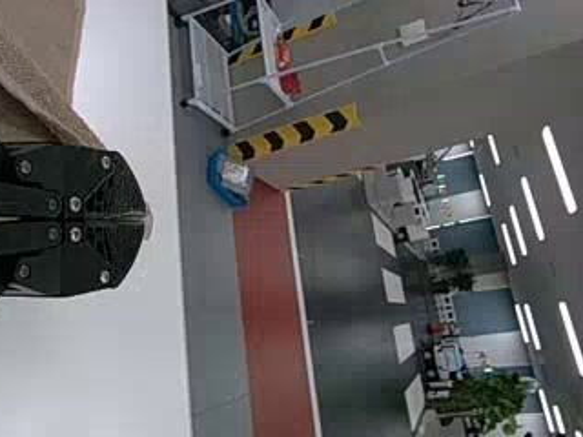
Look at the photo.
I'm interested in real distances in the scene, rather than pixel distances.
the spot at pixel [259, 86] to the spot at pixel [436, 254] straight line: 10.83 m
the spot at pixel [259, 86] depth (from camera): 2.38 m
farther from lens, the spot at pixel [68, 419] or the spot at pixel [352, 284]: the spot at pixel [352, 284]
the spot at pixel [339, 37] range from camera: 2.23 m
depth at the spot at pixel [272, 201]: 2.91 m
